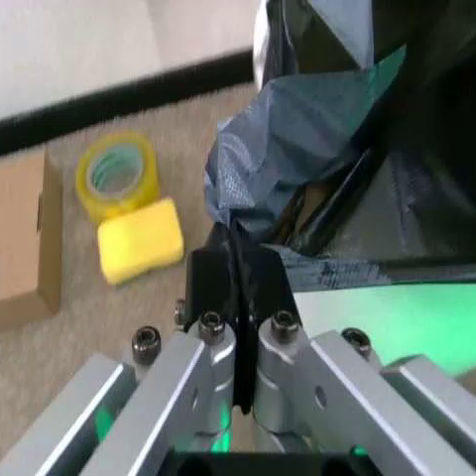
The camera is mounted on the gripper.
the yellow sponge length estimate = 109mm
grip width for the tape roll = 120mm
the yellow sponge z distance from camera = 436mm
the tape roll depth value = 510mm
